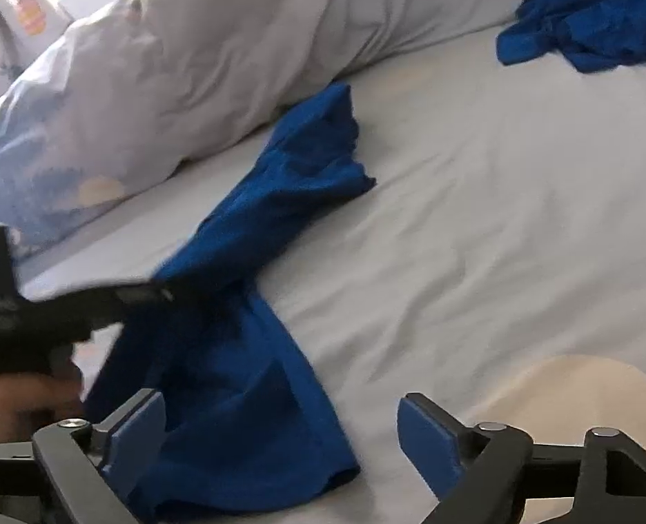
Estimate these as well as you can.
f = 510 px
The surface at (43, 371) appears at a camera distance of 0.26 m.
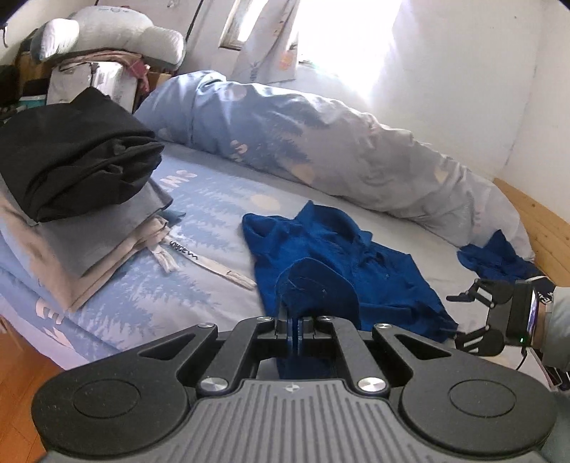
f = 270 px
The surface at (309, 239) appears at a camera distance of 0.52 m.
